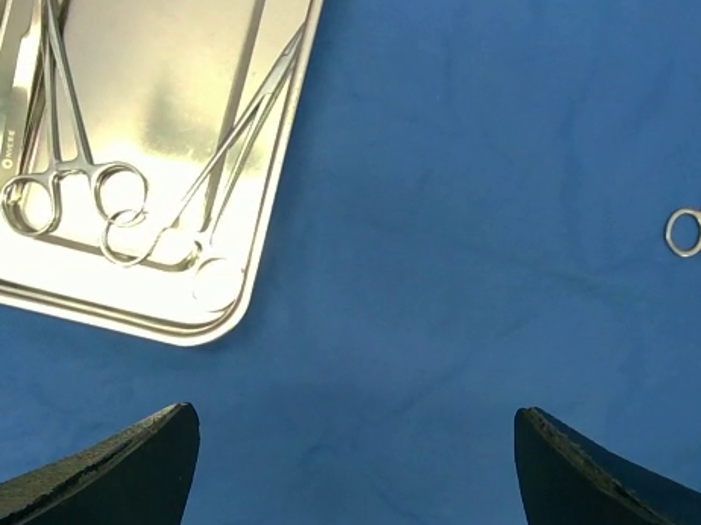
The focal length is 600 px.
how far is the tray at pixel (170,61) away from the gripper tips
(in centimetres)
24.8cm
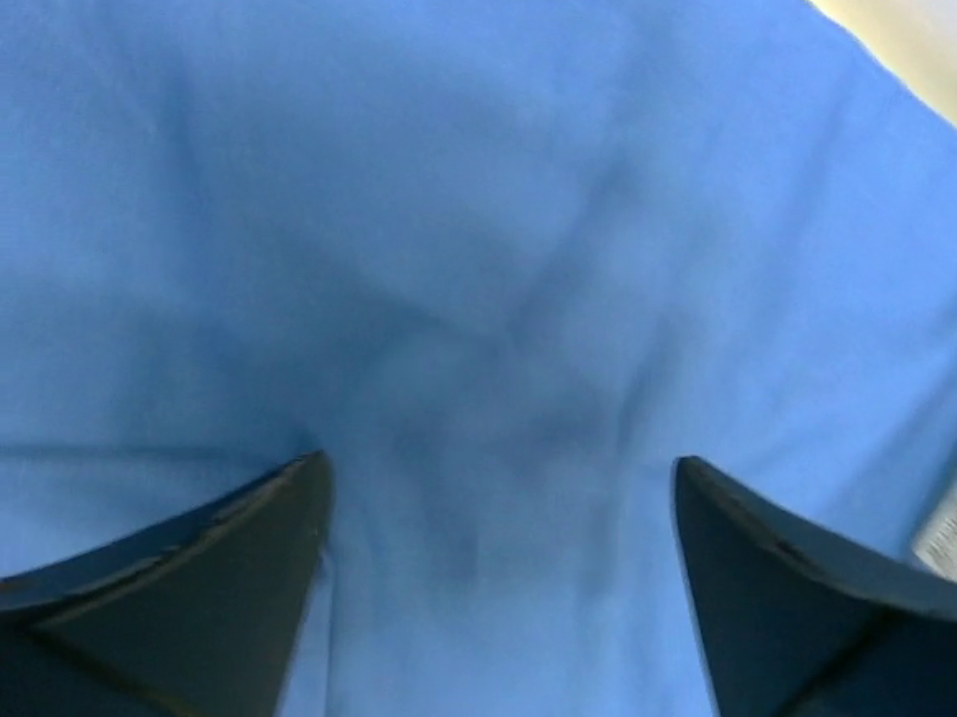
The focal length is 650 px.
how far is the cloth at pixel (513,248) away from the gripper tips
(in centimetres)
5.8cm
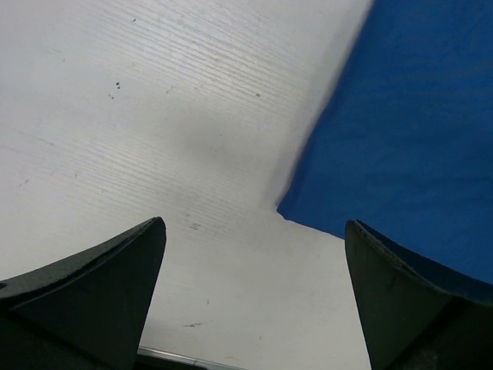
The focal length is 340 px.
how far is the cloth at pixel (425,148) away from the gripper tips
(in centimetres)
22.9cm
